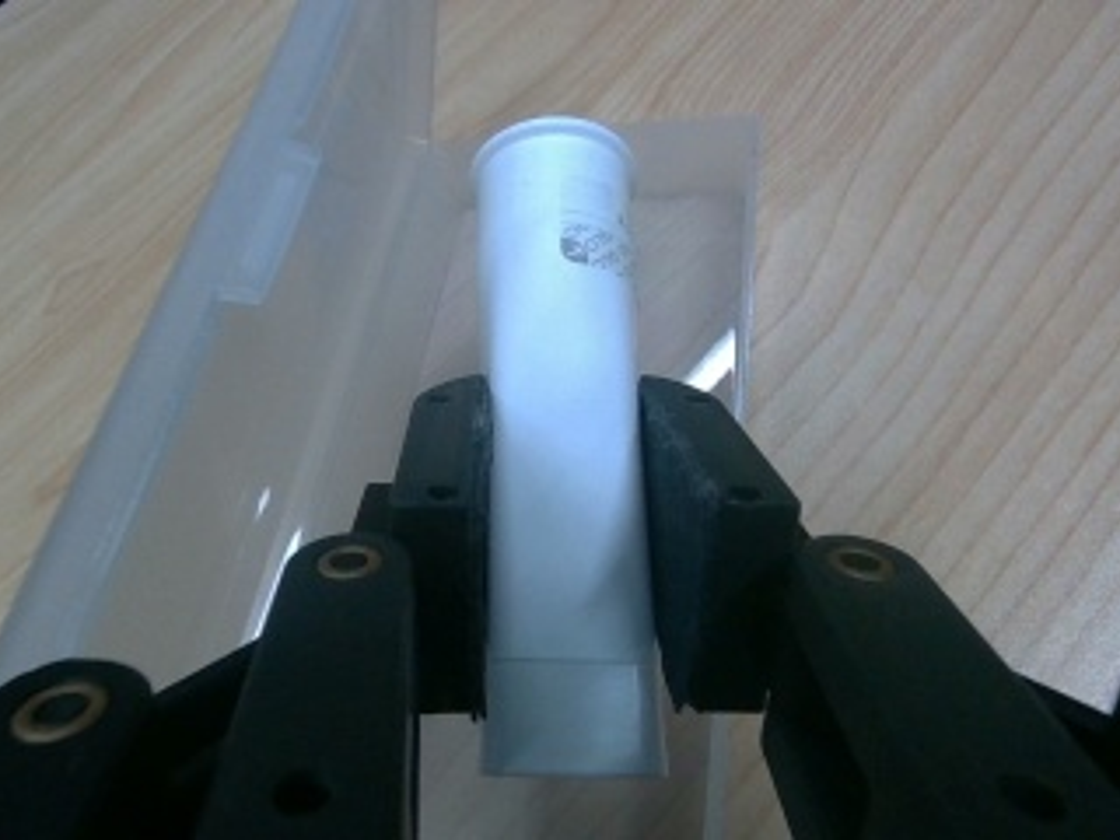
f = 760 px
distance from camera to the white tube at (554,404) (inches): 4
